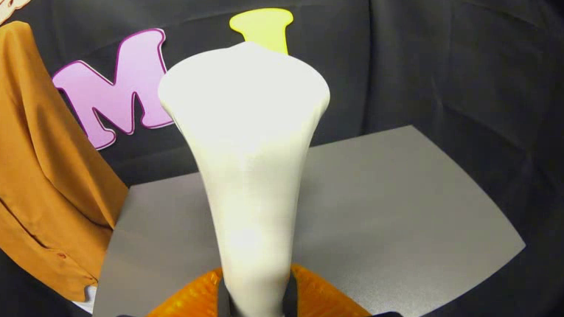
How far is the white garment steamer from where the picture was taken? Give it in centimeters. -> 11.5
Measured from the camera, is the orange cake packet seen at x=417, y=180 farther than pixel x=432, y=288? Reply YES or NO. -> orange cake packet not visible
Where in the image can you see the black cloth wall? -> x=431, y=35
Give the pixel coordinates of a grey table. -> x=402, y=212
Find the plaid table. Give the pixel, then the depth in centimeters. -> not in frame
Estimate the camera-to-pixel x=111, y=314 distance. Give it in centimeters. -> 16.6
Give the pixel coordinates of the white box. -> not visible
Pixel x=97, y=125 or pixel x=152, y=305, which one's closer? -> pixel x=152, y=305
